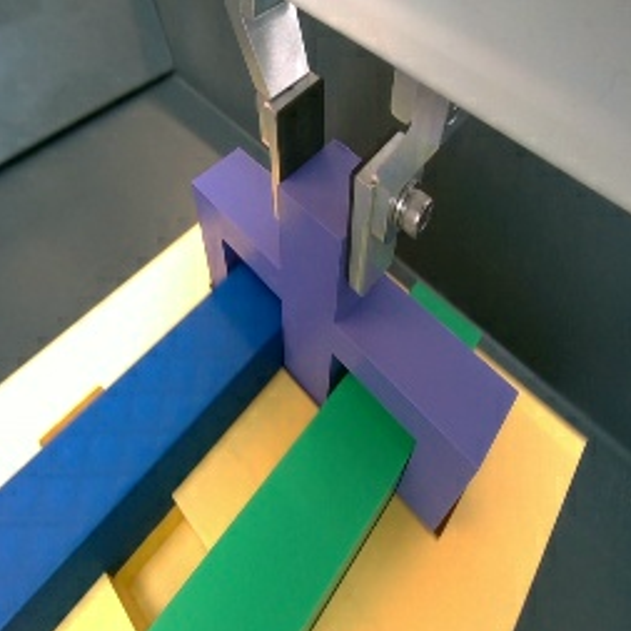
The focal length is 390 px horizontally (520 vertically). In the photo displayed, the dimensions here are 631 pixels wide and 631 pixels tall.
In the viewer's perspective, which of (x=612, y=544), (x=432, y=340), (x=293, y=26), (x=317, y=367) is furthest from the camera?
(x=612, y=544)

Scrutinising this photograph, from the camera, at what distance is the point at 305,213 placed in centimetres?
13.6

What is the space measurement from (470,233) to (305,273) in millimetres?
167

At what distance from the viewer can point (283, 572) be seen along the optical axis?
0.439 feet

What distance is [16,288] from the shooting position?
29.1cm

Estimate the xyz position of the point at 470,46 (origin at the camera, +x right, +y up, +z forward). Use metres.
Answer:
(0.026, 0.035, 0.066)

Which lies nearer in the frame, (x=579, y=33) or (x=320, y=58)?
(x=579, y=33)

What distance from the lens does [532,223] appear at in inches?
9.63

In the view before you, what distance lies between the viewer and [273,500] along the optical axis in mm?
145

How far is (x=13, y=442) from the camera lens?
18.0 centimetres

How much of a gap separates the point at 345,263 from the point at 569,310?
0.605 ft

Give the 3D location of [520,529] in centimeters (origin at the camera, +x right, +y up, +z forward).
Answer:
(9.0, -7.1, 17.0)

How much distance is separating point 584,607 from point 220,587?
0.195 meters

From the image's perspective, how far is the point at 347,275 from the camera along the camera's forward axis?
143 millimetres

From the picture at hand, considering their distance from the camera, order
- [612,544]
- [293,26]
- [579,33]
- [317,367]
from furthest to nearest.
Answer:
[612,544]
[317,367]
[293,26]
[579,33]

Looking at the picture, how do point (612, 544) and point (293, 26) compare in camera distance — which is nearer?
point (293, 26)

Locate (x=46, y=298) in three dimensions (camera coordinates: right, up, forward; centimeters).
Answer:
(-20.3, 1.0, 28.7)

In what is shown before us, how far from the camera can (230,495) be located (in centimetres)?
17.2

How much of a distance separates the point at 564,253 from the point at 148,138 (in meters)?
0.364

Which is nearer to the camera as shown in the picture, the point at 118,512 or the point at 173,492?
the point at 118,512

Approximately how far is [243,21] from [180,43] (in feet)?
1.169

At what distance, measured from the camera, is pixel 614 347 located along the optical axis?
9.21 inches

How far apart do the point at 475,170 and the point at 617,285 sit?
0.096 metres
